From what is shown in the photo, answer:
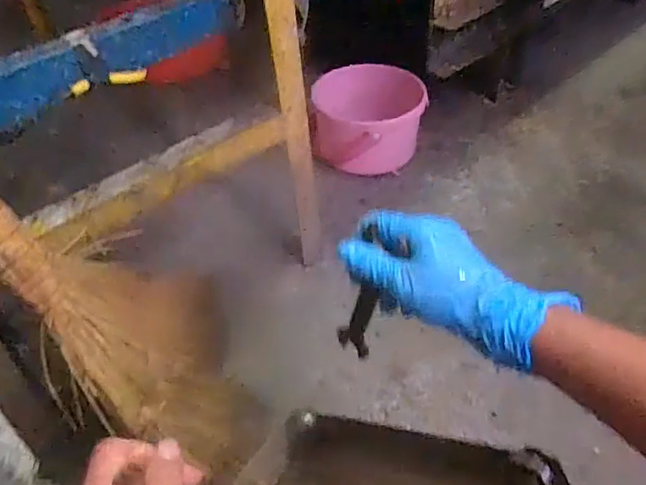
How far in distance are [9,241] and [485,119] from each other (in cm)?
106.2

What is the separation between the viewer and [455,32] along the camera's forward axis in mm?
1056

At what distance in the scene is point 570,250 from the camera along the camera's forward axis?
3.010 feet

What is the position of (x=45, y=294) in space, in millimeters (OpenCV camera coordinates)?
(-259, 49, 503)

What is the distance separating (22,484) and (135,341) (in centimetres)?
19.1

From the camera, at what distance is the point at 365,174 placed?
102.6 centimetres

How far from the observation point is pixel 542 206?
3.248ft

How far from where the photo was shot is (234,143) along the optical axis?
2.140ft

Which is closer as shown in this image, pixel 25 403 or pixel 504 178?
pixel 25 403

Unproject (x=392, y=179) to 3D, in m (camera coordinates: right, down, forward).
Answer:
(0.137, -0.123, 1.052)

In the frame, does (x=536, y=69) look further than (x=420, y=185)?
Yes

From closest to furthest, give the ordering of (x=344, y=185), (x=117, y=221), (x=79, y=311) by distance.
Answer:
(x=79, y=311), (x=117, y=221), (x=344, y=185)

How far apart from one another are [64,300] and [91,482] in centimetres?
25.7

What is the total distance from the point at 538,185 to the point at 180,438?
0.81m

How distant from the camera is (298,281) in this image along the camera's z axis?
0.86 meters

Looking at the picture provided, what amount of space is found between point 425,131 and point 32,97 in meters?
0.88

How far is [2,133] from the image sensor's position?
0.51 meters

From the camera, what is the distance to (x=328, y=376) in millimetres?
763

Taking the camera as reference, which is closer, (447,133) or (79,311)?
(79,311)

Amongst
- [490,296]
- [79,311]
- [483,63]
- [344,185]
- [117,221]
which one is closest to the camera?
[490,296]

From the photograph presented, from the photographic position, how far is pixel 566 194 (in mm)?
1036

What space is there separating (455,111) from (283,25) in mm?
719

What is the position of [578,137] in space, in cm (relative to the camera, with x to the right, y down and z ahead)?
(59.7, -24.5, 125.9)
